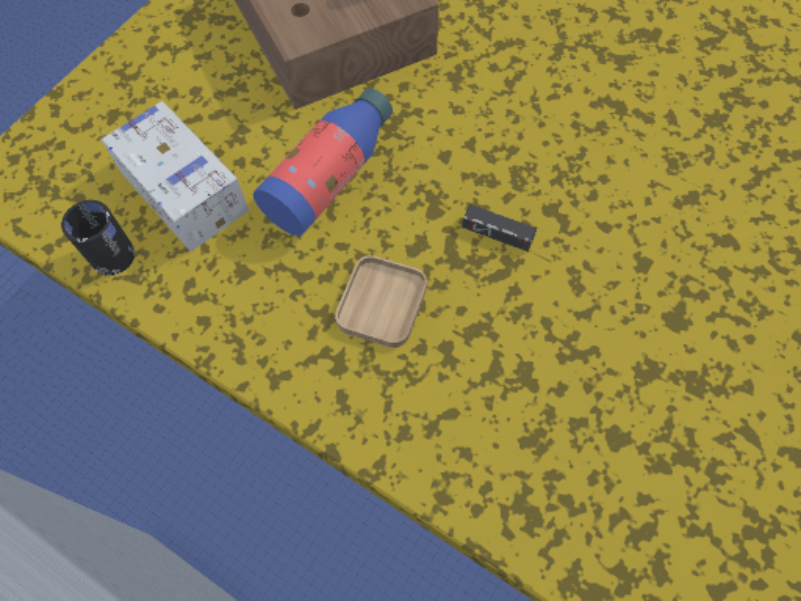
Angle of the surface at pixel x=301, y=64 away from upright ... 1 deg
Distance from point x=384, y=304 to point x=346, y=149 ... 124 mm
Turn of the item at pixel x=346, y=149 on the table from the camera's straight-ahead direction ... 37 deg
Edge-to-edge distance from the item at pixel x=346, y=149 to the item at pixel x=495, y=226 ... 90 mm
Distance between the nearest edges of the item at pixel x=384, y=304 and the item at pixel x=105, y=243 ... 170 mm
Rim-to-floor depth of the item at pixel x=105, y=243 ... 50 mm
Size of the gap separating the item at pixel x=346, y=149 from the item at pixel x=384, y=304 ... 47 mm
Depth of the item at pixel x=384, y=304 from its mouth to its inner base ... 8 mm
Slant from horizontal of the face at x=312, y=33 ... 0 deg
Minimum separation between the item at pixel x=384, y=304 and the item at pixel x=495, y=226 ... 55 mm
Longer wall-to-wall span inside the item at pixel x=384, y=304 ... 61 mm
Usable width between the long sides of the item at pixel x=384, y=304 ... 54 mm
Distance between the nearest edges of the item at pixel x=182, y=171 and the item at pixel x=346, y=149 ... 10 mm
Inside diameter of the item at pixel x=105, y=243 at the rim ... 30 mm
